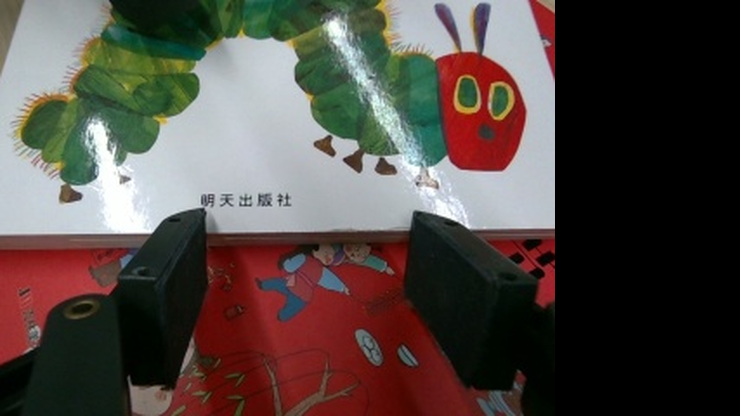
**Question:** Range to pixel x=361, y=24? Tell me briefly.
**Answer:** About 11.3cm from the camera.

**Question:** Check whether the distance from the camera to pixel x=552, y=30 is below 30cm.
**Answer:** yes

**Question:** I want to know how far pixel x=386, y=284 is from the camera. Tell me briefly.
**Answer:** It's about 10.8cm away.

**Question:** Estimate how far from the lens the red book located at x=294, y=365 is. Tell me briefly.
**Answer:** About 9.9cm from the camera.

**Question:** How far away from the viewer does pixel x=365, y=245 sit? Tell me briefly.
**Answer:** 11.3cm, roughly.

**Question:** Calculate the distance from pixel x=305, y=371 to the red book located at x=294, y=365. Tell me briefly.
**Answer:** Best guess: 0.4cm.

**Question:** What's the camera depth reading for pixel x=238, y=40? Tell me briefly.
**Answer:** I'd say 11.1cm.

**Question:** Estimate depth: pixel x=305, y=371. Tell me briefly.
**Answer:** Approximately 9.8cm.

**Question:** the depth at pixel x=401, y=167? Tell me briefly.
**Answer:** 9.6cm from the camera.

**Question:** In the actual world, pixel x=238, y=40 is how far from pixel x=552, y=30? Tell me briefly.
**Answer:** About 13.2cm apart.

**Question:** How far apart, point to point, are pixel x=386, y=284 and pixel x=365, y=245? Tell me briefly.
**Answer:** I'd say 1.3cm.

